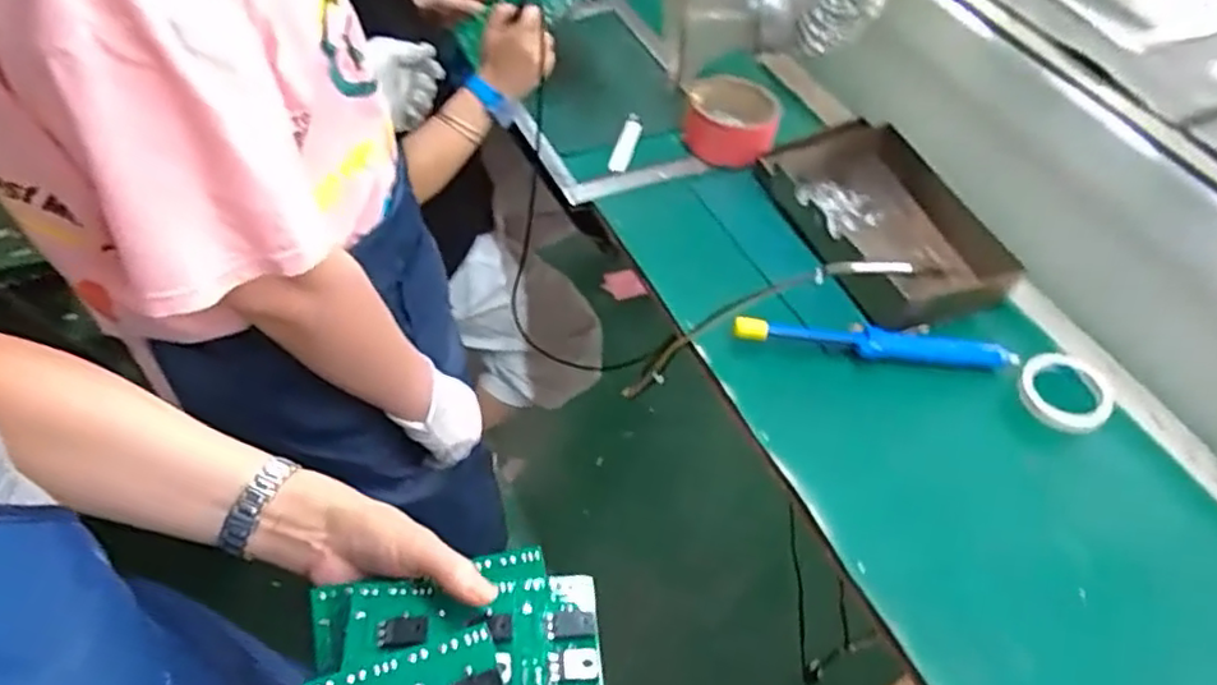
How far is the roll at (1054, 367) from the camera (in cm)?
82.1
